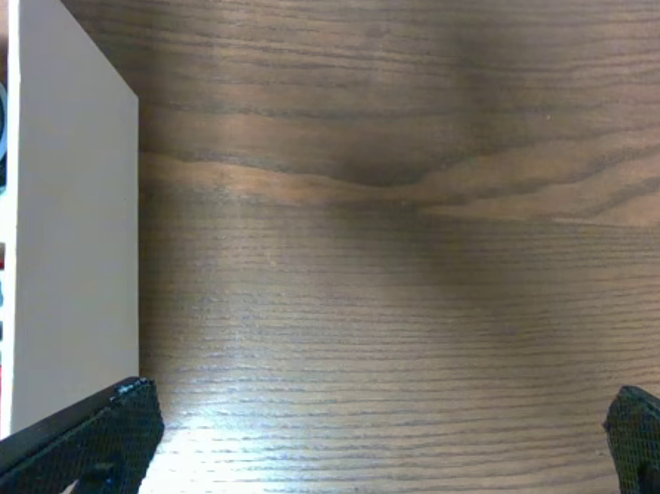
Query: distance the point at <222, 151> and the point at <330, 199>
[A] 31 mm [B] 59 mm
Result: B
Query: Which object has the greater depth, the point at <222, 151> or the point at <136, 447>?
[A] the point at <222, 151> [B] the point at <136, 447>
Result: A
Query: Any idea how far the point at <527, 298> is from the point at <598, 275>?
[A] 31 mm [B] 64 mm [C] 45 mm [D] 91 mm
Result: C
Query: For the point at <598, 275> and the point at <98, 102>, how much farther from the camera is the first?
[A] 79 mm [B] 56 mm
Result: B
